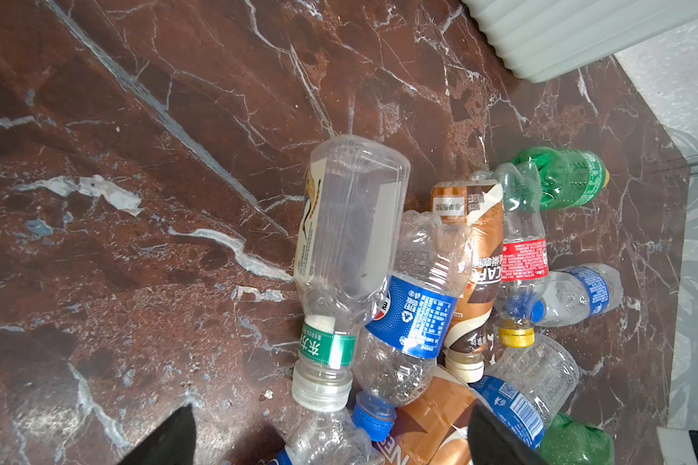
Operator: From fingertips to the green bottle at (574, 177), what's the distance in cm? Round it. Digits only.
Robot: 34
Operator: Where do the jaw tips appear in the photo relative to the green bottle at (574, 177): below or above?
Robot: below
